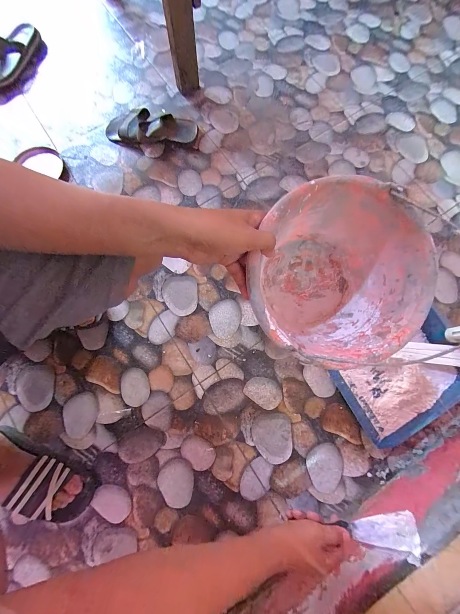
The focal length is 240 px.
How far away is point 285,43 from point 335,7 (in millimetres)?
383

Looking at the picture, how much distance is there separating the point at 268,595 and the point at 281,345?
1.650 feet

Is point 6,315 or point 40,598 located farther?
point 6,315

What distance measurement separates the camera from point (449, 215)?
25.98 inches

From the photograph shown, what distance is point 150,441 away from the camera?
52.7cm

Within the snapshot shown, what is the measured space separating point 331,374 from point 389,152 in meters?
0.671

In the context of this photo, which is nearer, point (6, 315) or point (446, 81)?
point (6, 315)

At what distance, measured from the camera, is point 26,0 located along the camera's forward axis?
984 millimetres

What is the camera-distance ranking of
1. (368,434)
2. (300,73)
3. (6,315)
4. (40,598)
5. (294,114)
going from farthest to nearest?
1. (300,73)
2. (294,114)
3. (368,434)
4. (6,315)
5. (40,598)

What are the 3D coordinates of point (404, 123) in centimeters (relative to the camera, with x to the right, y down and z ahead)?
(52.5, -55.2, 71.3)

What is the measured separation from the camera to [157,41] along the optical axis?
863 millimetres

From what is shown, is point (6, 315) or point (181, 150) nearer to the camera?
point (6, 315)

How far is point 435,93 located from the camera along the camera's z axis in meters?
0.745

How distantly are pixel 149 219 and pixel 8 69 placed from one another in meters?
1.182

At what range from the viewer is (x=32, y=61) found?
2.828 ft

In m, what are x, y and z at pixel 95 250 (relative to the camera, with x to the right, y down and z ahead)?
(-0.156, -0.066, 0.276)

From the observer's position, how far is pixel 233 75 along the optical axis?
806 millimetres

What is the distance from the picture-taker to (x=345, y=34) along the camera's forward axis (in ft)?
2.999

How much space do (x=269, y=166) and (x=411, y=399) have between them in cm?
69.7

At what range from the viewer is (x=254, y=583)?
0.291m

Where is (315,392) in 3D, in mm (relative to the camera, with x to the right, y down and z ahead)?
(199, 200, 551)

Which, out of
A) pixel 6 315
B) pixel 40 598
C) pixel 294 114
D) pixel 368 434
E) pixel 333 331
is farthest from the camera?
pixel 294 114

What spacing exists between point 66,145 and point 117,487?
3.197 ft
